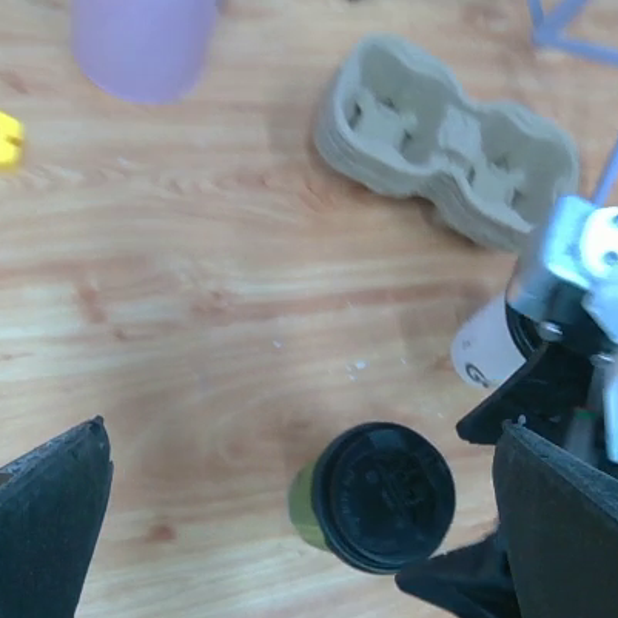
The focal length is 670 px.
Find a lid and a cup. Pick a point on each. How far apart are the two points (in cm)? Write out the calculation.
Lid: pixel (384, 483), depth ≈ 39.0 cm
Cup: pixel (144, 20), depth ≈ 44.6 cm
Gap across the image ≈ 33.8 cm
Depth gap = 44.6 − 39.0 = 5.6 cm
Straight-line distance = √(gap across the image² + depth gap²) = √(33.8² + 5.6²) = 34.3 cm
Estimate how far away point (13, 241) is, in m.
0.469
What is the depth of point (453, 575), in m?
0.268
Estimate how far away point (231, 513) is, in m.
0.473
